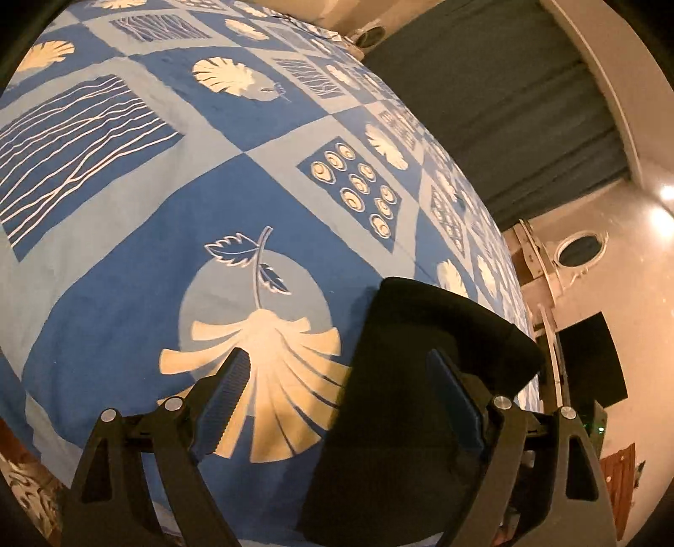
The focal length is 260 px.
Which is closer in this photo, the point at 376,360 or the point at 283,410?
the point at 283,410

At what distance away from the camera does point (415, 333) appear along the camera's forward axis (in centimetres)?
19.7

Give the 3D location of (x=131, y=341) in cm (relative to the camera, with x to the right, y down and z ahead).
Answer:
(-10.1, 2.9, 9.4)

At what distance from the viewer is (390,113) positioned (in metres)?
0.703

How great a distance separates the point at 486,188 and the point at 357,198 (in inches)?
117.58

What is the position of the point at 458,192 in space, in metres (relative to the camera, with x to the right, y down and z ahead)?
(0.447, -0.332, 0.843)

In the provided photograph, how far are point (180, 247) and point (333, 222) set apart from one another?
14.8 cm

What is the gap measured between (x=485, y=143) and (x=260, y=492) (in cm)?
312.7

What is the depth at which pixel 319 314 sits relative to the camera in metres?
0.186

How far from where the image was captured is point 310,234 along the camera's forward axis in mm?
215

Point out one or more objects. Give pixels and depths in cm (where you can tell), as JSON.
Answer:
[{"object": "black screen", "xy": [590, 362]}, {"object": "blue patterned bedspread", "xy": [169, 211], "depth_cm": 13.5}]

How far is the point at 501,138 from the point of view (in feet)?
6.792

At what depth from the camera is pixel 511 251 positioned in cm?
242.6

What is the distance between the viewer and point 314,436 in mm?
140

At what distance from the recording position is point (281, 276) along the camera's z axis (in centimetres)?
17.6

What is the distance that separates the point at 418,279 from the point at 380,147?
0.295 metres

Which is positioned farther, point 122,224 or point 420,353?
point 420,353

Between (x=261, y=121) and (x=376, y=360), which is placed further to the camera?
(x=261, y=121)
